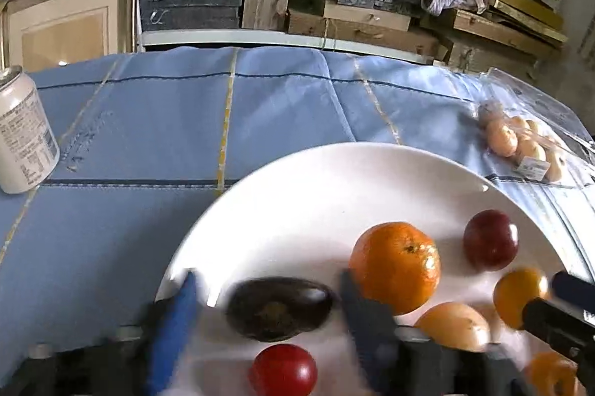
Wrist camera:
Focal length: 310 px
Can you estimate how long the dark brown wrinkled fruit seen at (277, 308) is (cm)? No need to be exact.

4 cm

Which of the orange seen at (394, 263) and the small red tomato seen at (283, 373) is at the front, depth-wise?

the small red tomato

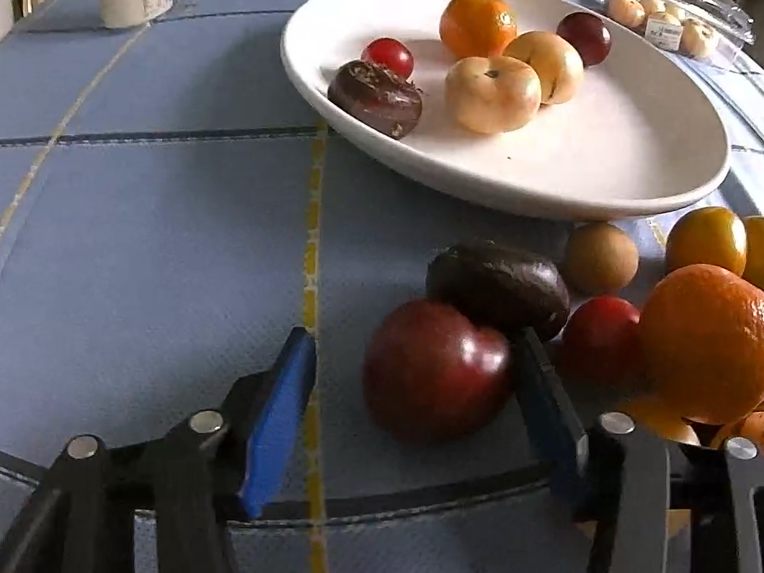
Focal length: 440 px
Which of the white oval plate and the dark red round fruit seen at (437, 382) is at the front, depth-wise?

the dark red round fruit

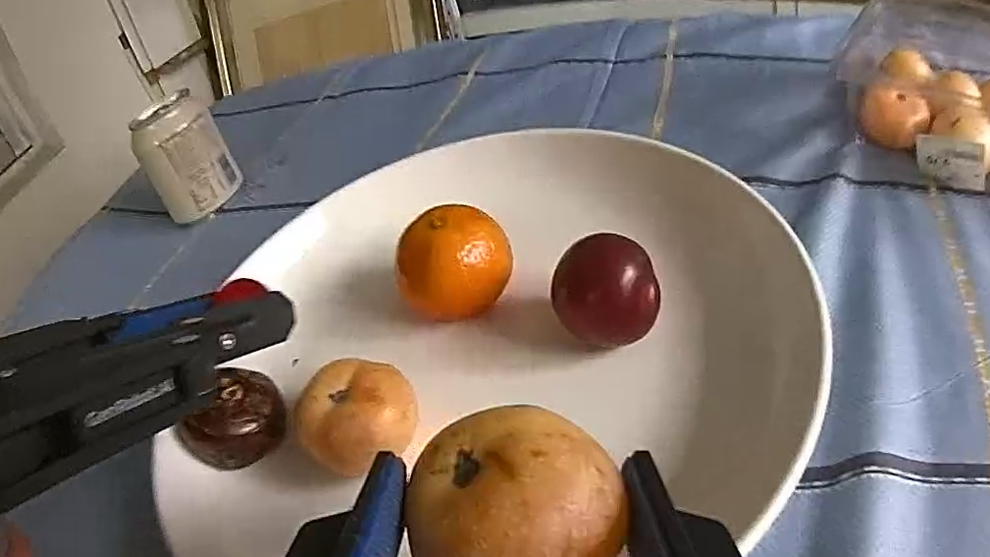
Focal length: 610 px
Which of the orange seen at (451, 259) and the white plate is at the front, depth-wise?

the white plate

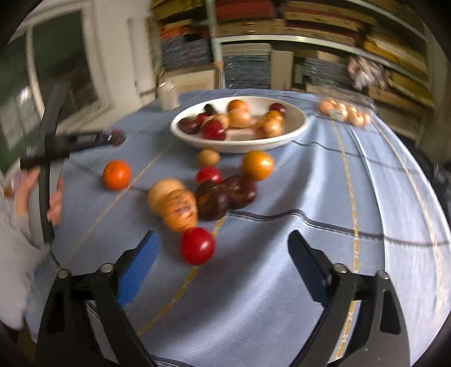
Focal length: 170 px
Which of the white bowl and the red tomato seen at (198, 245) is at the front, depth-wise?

the red tomato

